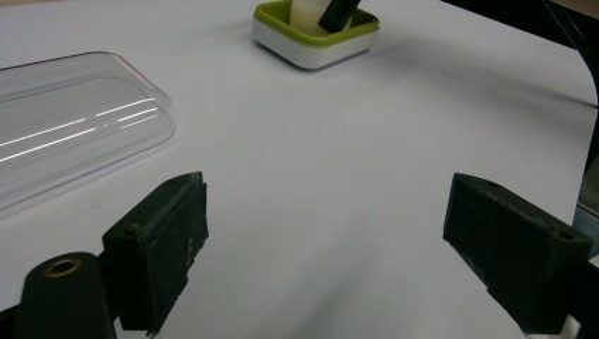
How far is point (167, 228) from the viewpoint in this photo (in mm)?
71

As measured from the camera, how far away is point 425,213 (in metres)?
0.207

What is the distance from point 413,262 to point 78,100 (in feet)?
0.837

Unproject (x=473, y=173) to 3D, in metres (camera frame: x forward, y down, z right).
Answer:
(0.247, 0.003, 0.141)

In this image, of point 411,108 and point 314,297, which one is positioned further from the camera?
point 411,108

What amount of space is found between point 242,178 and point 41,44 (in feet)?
0.751

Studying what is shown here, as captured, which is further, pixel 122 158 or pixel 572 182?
pixel 572 182

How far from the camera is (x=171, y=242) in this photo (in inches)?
2.87

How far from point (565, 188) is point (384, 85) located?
0.595ft

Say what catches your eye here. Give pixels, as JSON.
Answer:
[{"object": "clear lid", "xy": [62, 119]}]

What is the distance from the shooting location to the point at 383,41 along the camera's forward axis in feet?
1.316

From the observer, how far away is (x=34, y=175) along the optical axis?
175 mm

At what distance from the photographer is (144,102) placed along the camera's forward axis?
235mm

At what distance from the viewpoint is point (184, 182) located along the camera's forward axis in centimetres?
8.7

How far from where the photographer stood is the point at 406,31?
0.443 m

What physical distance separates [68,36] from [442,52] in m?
0.428

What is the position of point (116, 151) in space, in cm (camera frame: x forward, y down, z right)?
(19.7, -1.2, -11.8)

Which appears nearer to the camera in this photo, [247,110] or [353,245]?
[353,245]
